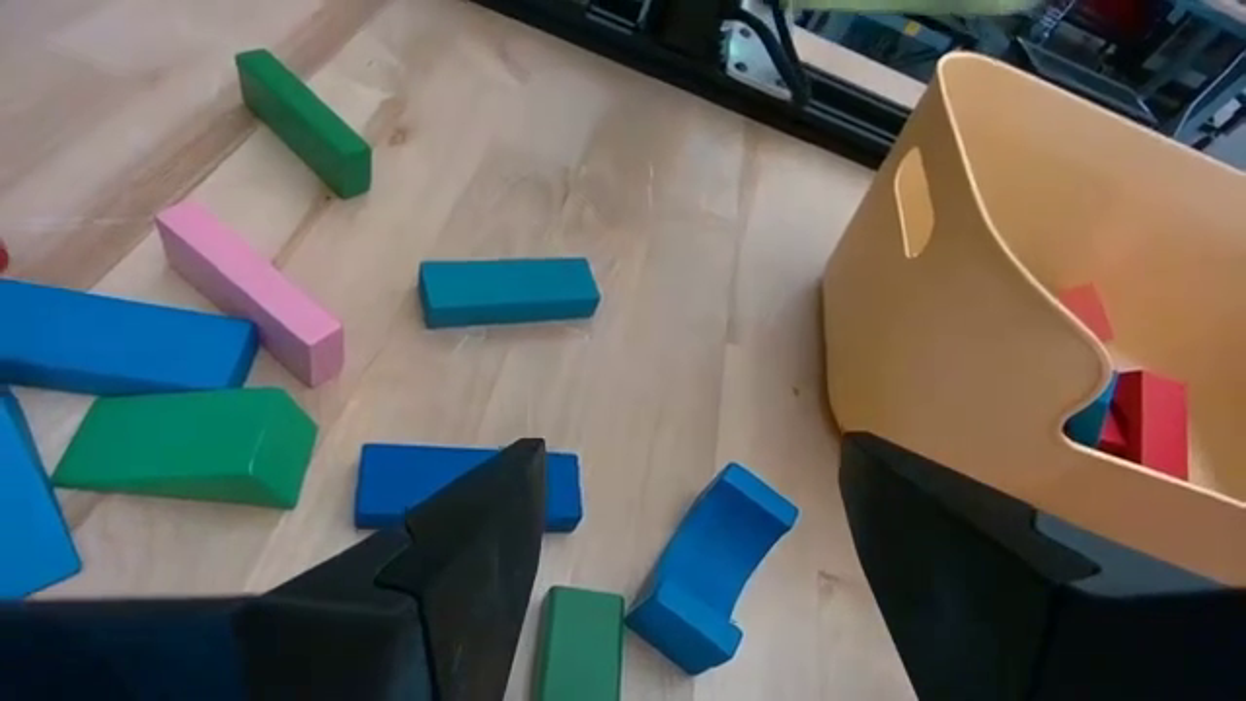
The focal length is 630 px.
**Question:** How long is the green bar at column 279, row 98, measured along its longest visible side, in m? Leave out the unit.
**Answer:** 0.079

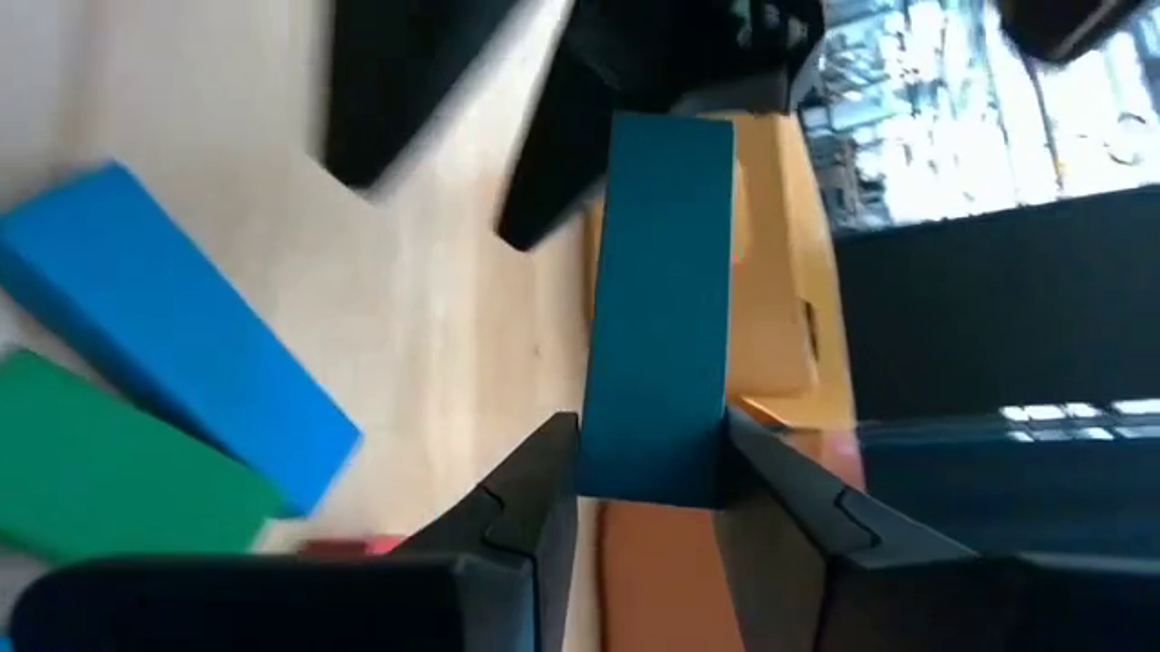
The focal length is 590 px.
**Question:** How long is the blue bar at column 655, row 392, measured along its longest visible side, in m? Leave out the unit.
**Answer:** 0.071

